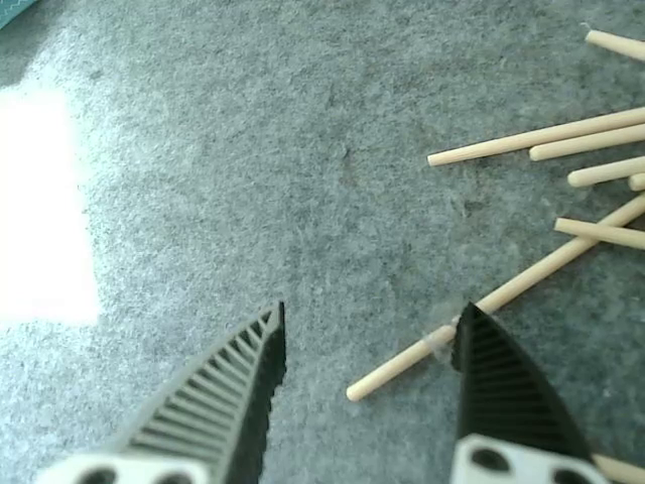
Question: Distance of the surface at (229,131) from the lens?
A) 12 cm
B) 23 cm
C) 6 cm
Answer: B

Question: What's the camera depth reading for the surface at (262,121)?
A) 62 cm
B) 23 cm
C) 14 cm
D) 38 cm
Answer: B

Question: From this vantage point, how far off is the surface at (393,284)?
A) 38 cm
B) 18 cm
C) 9 cm
Answer: B

Question: Quick one: depth of the surface at (173,57)?
A) 27 cm
B) 12 cm
C) 18 cm
Answer: A

